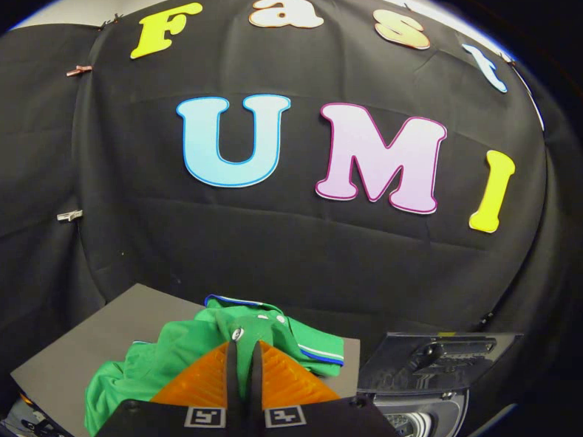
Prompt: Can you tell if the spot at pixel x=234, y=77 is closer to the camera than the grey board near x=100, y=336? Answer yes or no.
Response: No

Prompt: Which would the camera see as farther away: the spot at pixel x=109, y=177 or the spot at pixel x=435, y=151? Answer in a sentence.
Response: That would be the spot at pixel x=109, y=177.

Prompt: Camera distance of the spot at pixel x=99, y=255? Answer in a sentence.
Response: I'd say 33.2 inches.

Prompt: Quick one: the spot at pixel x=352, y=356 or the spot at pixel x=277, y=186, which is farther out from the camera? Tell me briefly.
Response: the spot at pixel x=277, y=186

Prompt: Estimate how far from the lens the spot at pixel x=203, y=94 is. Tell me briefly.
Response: Somewhere near 25.8 inches.

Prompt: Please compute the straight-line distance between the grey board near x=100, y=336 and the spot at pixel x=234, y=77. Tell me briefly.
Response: Close to 32.6 inches.

